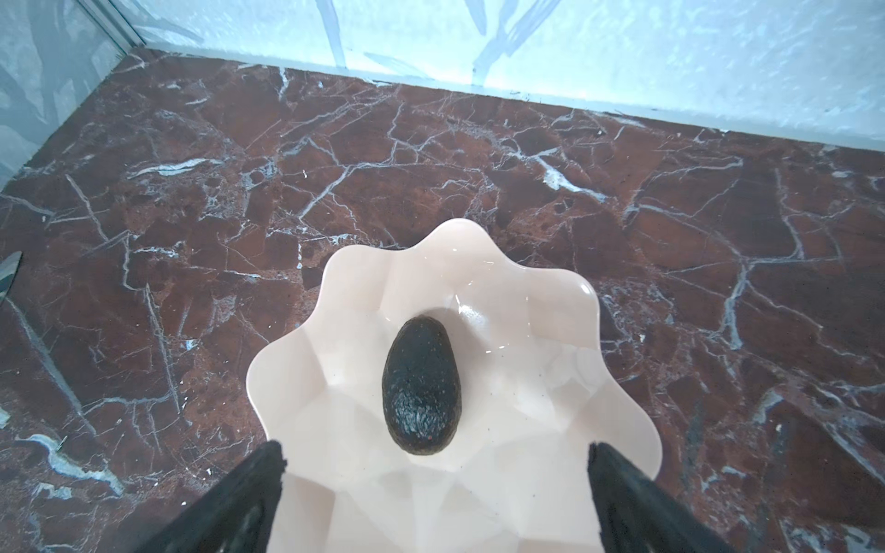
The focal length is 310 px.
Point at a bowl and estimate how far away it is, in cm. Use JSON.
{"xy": [499, 494], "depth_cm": 21.6}
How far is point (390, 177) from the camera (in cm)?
35.1
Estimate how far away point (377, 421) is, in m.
0.247
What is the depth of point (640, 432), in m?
0.181
